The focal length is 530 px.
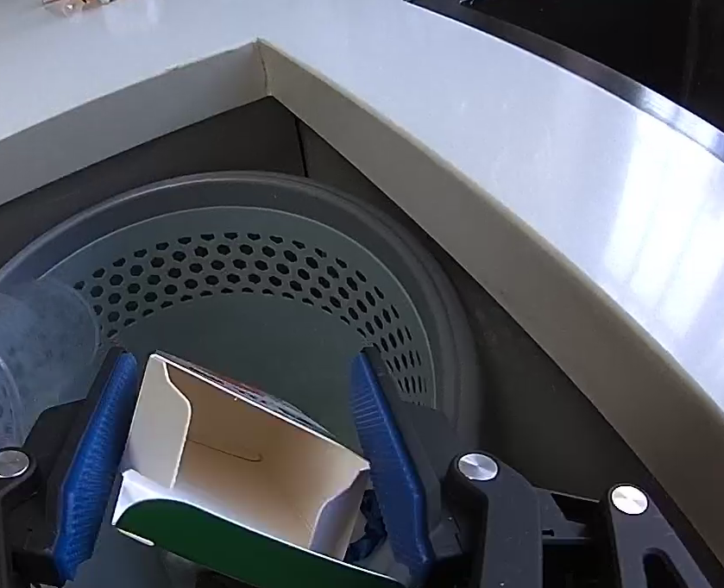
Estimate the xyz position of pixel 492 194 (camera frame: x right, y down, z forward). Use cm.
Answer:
(4.1, -3.0, 16.0)

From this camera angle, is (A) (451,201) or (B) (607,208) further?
(A) (451,201)

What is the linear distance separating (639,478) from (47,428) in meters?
0.167

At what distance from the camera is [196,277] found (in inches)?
13.14

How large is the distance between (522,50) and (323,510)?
22.4 centimetres

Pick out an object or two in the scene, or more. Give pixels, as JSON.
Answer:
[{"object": "black sink", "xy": [714, 59]}]

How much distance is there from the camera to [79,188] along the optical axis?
0.270 meters

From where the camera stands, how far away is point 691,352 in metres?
0.115

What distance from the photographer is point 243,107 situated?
0.294m

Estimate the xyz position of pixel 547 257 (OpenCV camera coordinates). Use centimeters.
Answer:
(5.3, -0.9, 14.5)

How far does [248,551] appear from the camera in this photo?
8.1 cm

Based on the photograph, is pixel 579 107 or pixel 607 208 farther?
pixel 579 107

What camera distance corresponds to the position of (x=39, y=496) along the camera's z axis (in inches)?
2.62

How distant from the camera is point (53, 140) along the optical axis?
0.239 m

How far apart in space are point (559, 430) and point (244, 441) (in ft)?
0.442

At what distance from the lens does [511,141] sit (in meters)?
0.179

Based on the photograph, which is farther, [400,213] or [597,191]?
[400,213]

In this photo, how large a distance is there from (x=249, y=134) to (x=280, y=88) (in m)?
0.048
